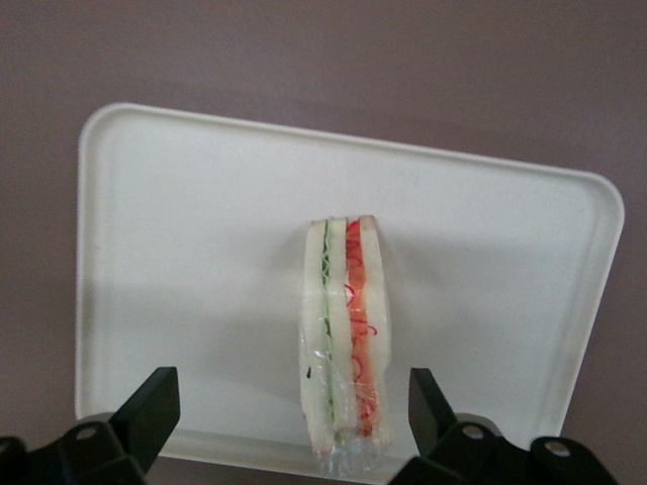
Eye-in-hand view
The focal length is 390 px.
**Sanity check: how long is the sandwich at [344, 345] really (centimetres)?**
14.4 centimetres

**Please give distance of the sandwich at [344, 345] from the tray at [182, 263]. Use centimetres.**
14.2 centimetres

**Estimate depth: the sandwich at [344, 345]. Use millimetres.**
216 millimetres

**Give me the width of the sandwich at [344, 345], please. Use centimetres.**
5.2 centimetres

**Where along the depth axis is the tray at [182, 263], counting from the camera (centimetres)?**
28.7 centimetres

